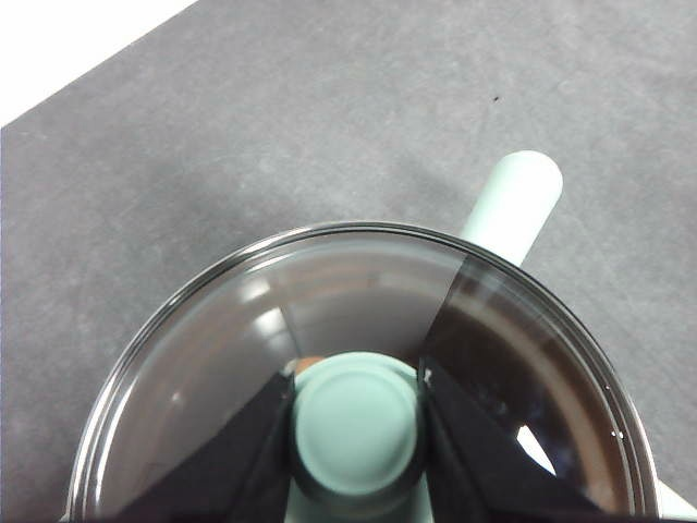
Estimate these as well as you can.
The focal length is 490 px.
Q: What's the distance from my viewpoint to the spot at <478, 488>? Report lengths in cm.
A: Roughly 8.1 cm from the viewpoint.
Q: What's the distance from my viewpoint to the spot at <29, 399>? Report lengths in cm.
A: Roughly 30.1 cm from the viewpoint.
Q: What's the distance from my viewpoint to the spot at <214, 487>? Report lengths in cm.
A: Roughly 8.2 cm from the viewpoint.
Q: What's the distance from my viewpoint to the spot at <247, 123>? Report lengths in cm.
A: Roughly 39.1 cm from the viewpoint.
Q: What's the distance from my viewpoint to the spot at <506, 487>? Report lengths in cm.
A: Roughly 8.2 cm from the viewpoint.
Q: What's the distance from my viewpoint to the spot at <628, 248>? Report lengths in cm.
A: Roughly 33.3 cm from the viewpoint.
